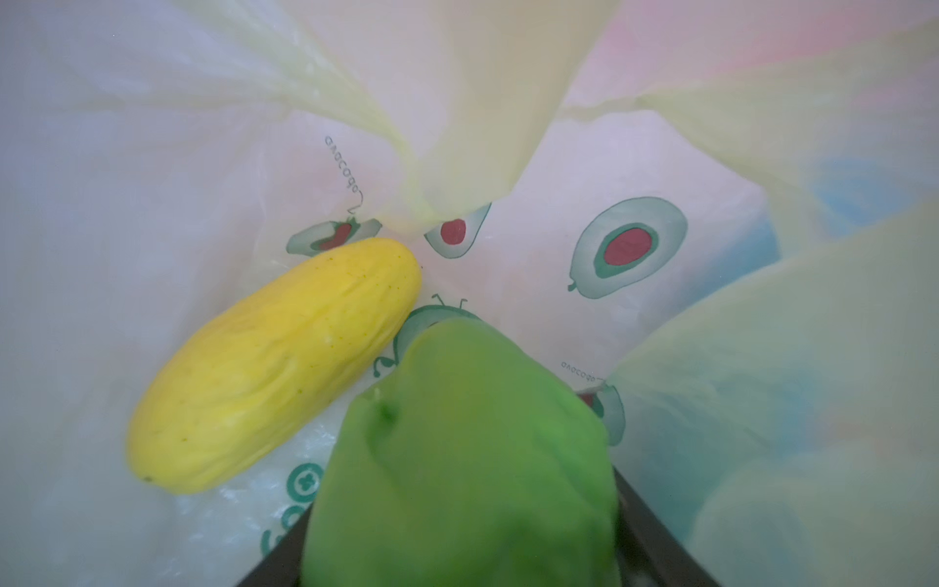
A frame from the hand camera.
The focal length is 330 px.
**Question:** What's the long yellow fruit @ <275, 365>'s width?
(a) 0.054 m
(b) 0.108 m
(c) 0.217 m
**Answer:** a

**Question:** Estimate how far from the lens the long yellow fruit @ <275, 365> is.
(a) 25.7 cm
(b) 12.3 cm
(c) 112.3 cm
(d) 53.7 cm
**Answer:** b

